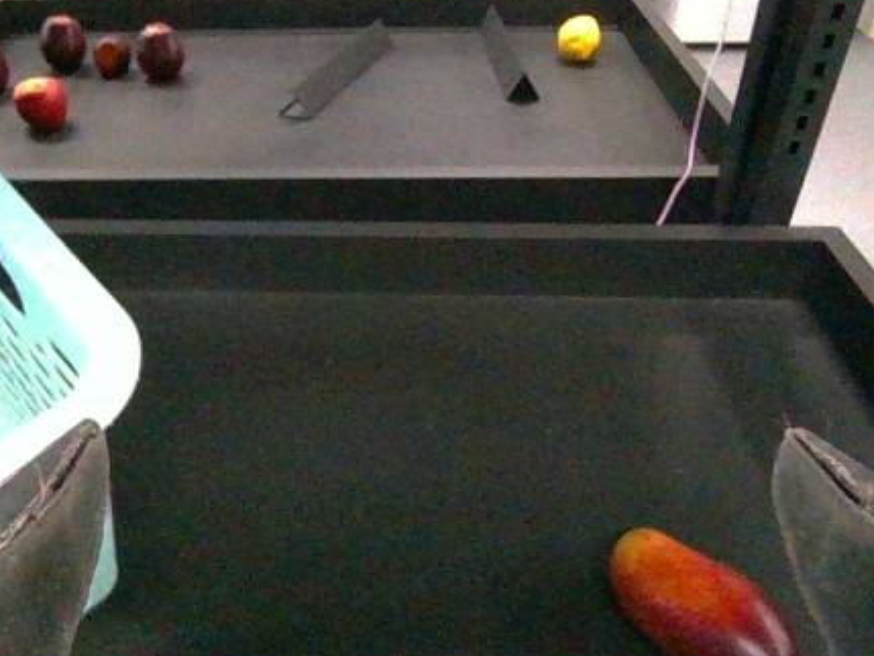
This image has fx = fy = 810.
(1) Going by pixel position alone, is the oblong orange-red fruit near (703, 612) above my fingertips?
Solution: no
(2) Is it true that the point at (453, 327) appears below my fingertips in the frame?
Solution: no
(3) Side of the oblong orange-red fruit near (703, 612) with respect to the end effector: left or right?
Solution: right
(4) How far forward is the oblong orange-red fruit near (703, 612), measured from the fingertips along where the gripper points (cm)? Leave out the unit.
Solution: 23.3
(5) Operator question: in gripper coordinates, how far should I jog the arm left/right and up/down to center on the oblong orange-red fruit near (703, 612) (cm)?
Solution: 18.4 to the right / 33.7 down
